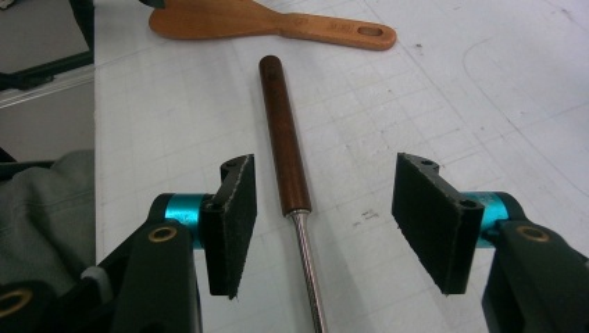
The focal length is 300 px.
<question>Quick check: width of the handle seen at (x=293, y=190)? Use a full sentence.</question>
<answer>The handle seen at (x=293, y=190) measures 0.015 meters across.</answer>
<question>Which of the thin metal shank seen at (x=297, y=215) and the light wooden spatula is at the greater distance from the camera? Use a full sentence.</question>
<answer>As for the thin metal shank seen at (x=297, y=215) and the light wooden spatula, the farther away is the light wooden spatula.</answer>
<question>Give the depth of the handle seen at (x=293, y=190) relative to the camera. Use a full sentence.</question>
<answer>The depth of the handle seen at (x=293, y=190) is 0.171 meters.</answer>
